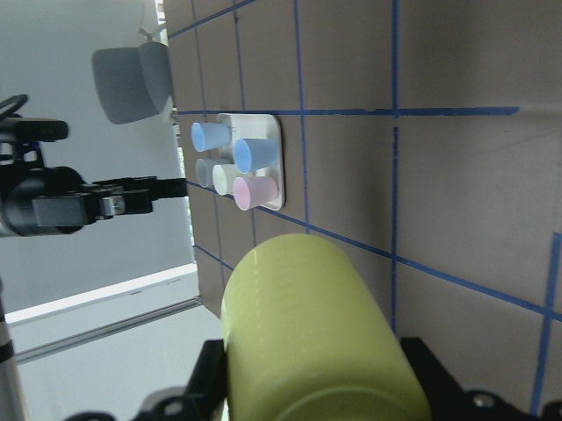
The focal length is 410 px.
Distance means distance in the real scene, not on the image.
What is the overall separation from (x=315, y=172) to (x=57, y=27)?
6.727 ft

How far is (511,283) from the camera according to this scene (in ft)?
1.717

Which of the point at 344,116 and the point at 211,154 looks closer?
the point at 344,116

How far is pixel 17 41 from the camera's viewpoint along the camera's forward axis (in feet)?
6.809

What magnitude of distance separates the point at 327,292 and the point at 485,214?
1.524 ft

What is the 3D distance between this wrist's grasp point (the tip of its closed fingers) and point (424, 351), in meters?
0.043

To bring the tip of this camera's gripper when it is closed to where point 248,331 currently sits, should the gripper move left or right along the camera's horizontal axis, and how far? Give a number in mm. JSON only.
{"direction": "left", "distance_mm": 24}

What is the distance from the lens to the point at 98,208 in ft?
1.210

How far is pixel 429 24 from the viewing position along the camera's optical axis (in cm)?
54.6

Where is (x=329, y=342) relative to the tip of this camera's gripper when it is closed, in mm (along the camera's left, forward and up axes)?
(-2, -41, 21)

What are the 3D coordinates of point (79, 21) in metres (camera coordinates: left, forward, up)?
(1.124, 2.197, 1.016)

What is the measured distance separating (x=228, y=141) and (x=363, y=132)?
0.508 meters

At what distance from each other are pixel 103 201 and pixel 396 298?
0.515 metres

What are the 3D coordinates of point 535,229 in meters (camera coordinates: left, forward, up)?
(-0.298, 0.484, -0.026)

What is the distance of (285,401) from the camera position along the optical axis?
0.110 m

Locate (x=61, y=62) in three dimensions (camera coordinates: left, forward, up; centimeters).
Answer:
(121.6, 219.2, 78.9)

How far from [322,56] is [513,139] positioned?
14.85 inches

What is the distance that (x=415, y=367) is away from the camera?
0.131m

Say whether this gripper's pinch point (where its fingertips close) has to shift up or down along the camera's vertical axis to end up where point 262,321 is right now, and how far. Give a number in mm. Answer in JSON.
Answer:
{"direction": "up", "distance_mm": 22}

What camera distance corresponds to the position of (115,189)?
40.4 cm

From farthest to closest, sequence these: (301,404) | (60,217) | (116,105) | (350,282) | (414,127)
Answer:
(116,105) → (414,127) → (60,217) → (350,282) → (301,404)

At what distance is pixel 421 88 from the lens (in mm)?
577

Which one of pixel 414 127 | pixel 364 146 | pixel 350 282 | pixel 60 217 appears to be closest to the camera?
pixel 350 282

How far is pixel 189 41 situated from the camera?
3.959 ft

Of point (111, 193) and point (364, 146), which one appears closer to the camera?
point (111, 193)

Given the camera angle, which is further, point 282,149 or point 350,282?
point 282,149

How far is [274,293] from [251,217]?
3.149 ft
